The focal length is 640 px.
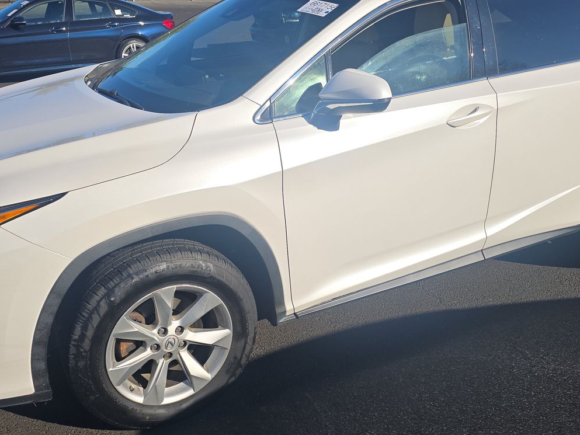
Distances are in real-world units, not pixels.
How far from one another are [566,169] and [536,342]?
96 centimetres

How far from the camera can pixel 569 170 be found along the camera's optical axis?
11.7ft

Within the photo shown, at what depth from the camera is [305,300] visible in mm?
2925

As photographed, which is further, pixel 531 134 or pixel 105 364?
pixel 531 134

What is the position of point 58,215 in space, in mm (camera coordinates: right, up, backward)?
(-848, 7, -2324)

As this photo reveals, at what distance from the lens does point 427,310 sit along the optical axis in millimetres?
3727

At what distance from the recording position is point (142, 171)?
247cm

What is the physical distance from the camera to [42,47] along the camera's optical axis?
35.4 ft

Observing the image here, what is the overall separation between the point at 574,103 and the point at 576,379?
145cm

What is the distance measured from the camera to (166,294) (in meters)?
2.56

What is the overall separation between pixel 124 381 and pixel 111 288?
453 mm

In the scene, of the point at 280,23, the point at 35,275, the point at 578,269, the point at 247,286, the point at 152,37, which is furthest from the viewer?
the point at 152,37

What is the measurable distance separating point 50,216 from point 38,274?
0.70 feet

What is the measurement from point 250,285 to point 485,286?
1729 millimetres

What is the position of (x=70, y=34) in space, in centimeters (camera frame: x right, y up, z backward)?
(-379, 317, -1093)

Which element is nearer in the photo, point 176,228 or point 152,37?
point 176,228

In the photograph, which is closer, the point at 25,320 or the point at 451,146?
the point at 25,320

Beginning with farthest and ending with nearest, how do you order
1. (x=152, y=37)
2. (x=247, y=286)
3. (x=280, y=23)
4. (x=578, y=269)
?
(x=152, y=37) → (x=578, y=269) → (x=280, y=23) → (x=247, y=286)

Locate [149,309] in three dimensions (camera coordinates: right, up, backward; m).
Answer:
(-0.57, -0.37, -2.61)

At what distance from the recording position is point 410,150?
9.80 ft

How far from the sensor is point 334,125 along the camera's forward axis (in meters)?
2.79

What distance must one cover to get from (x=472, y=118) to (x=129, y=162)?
1.67m

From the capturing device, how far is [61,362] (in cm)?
249
